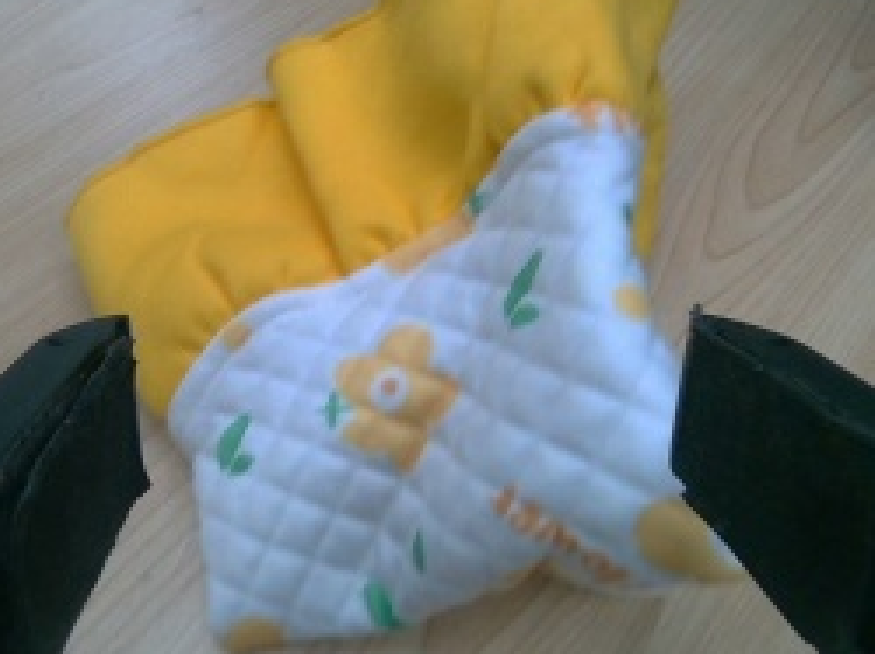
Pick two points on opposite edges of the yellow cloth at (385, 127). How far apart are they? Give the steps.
Actual size: about 15.7 cm
Endpoints: (73, 232), (663, 34)
Apparent size = sqrt((663 - 73)^2 + (232 - 34)^2) = 622 px
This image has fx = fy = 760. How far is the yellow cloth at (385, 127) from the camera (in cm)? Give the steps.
Distance = focal length * actual size / apparent size = 760 * 15.7 / 622 = 19.2 cm
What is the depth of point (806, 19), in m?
0.292
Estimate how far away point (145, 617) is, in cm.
17.6
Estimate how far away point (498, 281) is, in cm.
14.8
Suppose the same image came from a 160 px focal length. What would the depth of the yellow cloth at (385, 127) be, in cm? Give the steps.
Distance = focal length * actual size / apparent size = 160 * 15.7 / 622 = 4.0 cm
